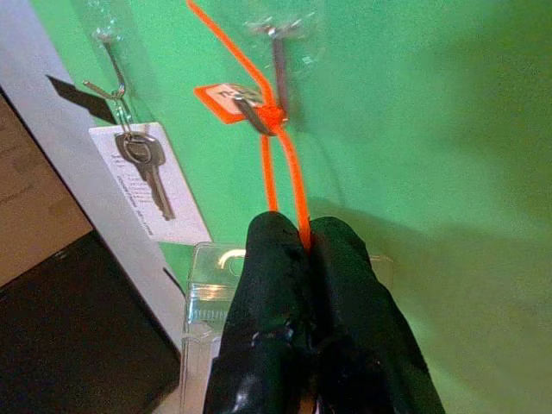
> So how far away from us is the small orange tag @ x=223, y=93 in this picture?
around 11.2 cm
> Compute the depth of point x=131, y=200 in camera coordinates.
around 23.5 cm
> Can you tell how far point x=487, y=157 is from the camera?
around 8.2 cm
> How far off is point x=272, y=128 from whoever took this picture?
around 11.0 cm
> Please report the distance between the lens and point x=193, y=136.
around 16.7 cm
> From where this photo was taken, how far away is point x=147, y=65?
around 15.8 cm
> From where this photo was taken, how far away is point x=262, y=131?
around 10.8 cm
